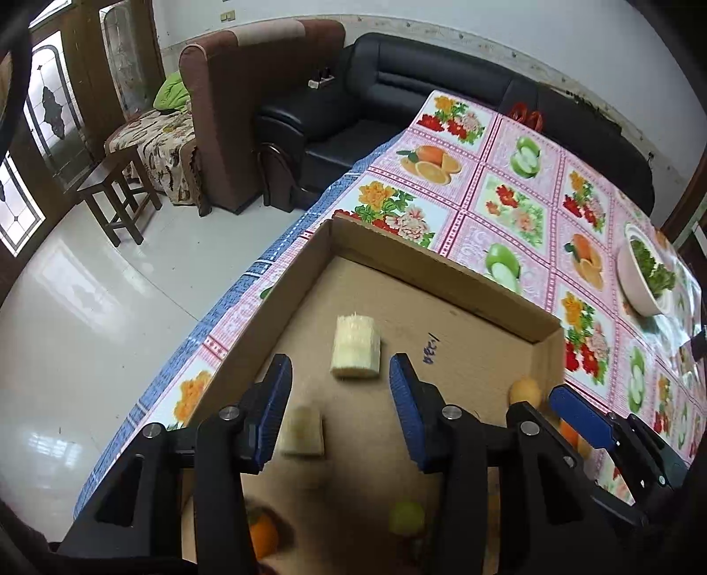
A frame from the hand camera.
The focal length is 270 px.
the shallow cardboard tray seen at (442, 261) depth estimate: 18cm.
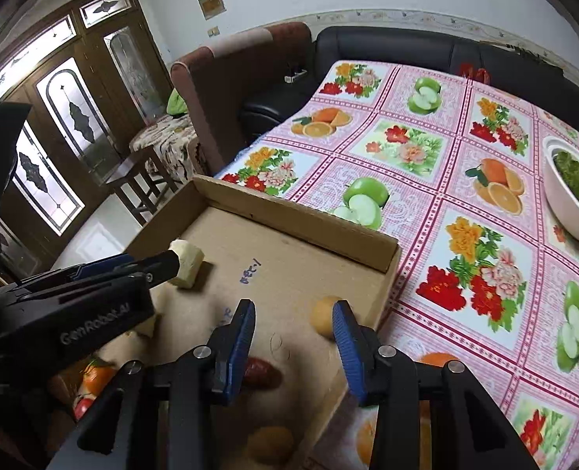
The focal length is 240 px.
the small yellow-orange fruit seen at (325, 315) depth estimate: 14cm.
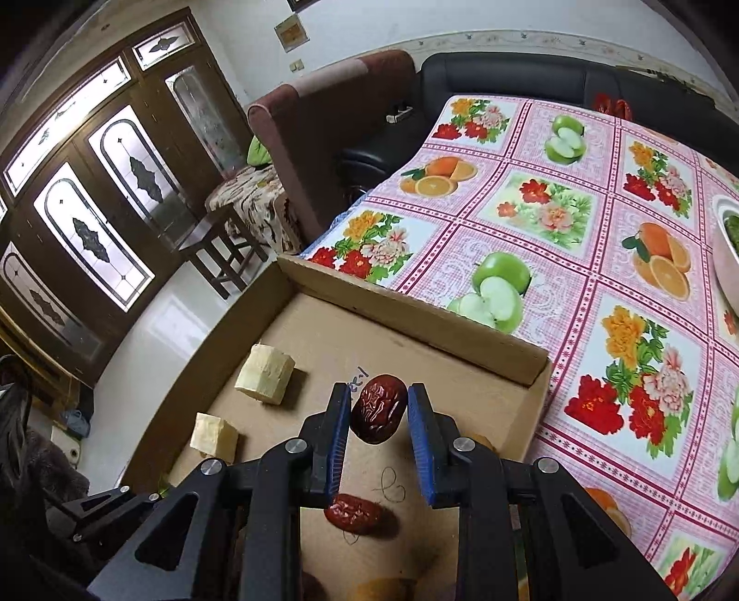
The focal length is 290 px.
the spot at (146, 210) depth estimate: 189cm.
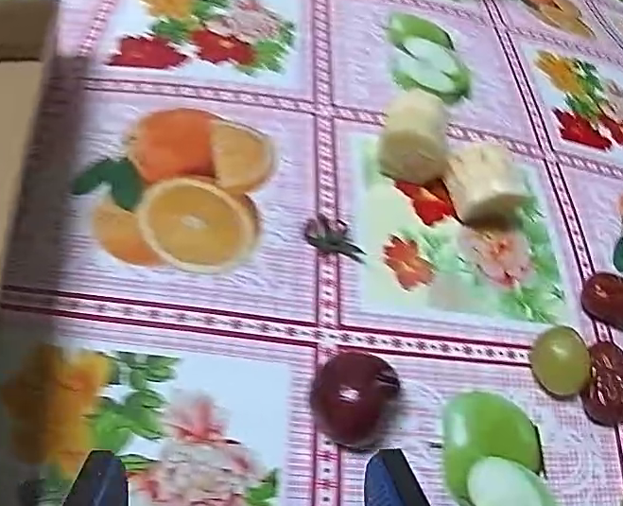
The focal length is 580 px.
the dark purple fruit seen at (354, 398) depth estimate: 17cm.
